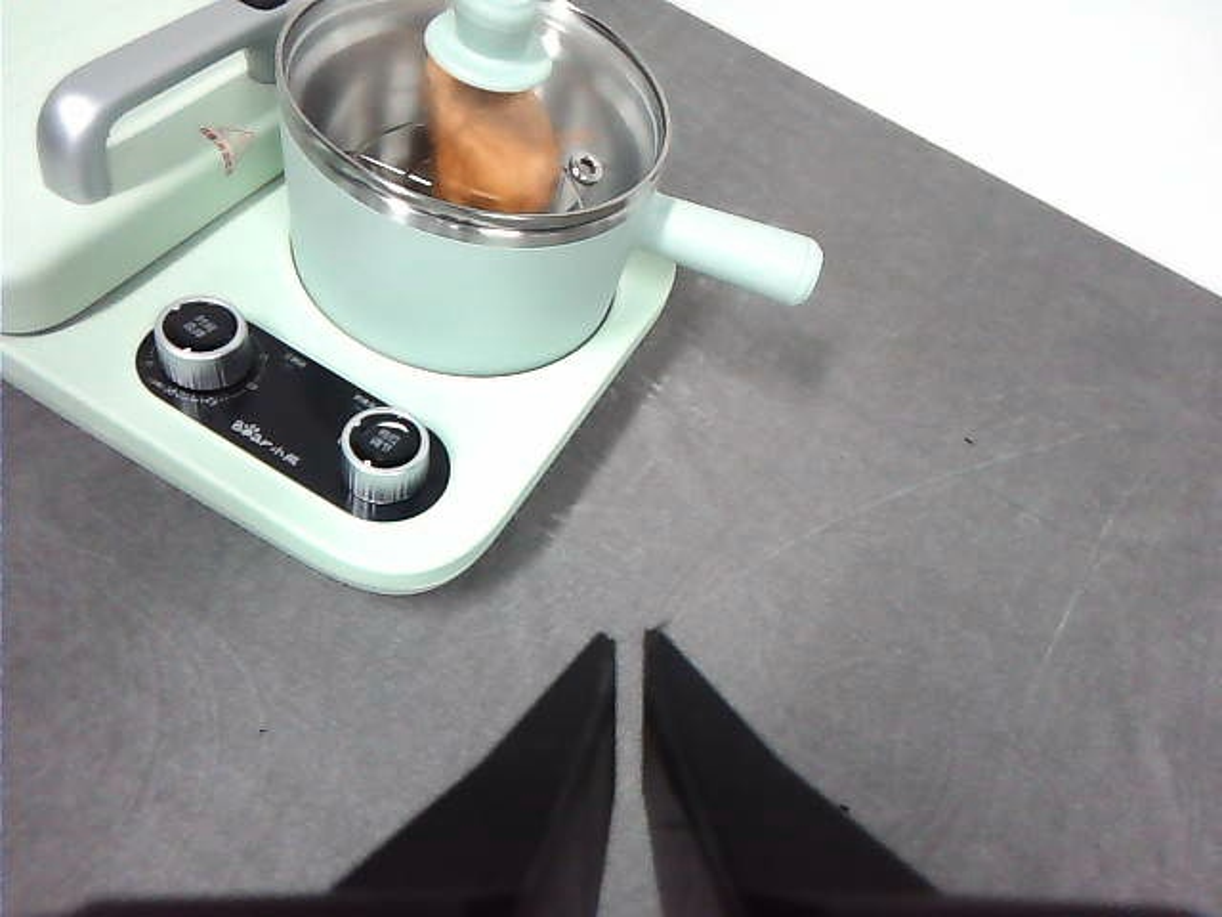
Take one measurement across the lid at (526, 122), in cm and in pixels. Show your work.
Physical size ~ 15.0 cm
Endpoints: (285, 122), (667, 122)
Size in the image = 667 - 285 = 382 px
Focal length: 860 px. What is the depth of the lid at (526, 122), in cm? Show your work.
Depth = focal length * physical size / size in the image = 860 * 15.0 / 382 = 33.8 cm
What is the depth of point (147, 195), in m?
0.351
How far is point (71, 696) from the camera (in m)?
0.322
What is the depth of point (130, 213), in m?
0.345
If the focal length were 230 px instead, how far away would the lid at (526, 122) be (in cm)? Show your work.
Depth = focal length * physical size / size in the image = 230 * 15.0 / 382 = 9.0 cm
